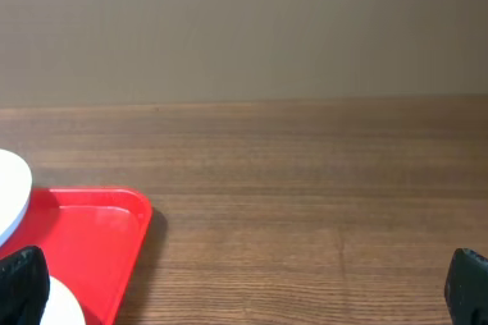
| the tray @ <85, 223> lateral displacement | left by 0.153 m |
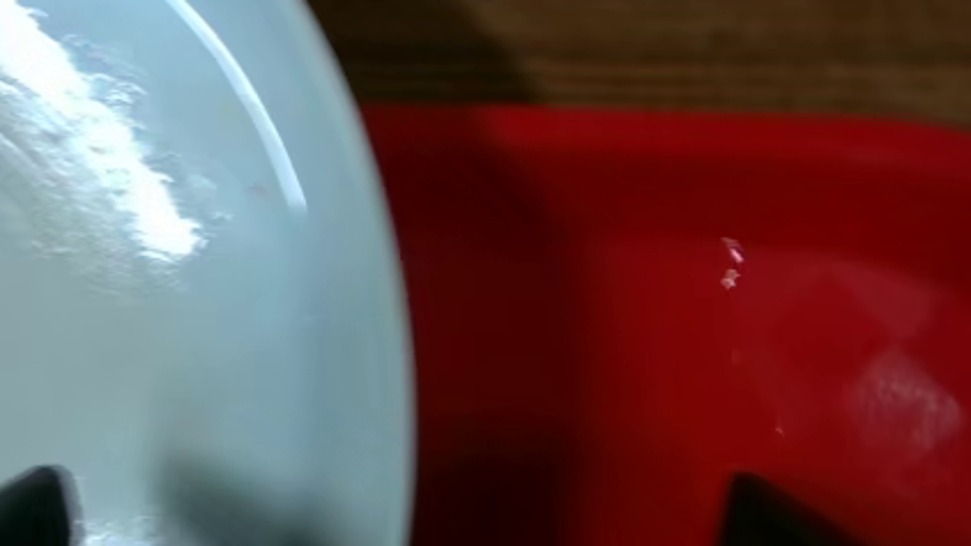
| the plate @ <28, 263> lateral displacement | left by 0.059 m |
